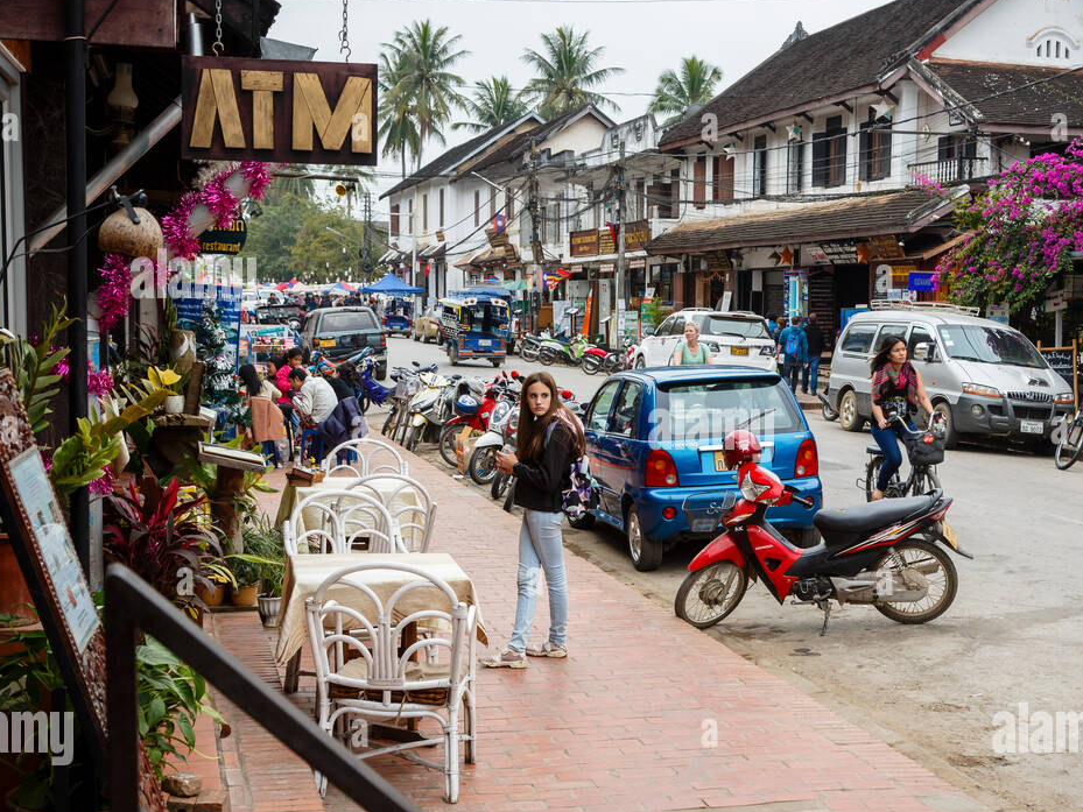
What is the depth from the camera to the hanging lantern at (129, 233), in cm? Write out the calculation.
Edge pixels: (98, 235), (163, 235)
Actual size parallel to the image plane ≈ 29.6 cm
Apparent size = 163 - 98 = 65 px
Focal length ≈ 1360 px
Distance = focal length * actual size / apparent size = 1360 * 29.6 / 65 = 619.3 cm
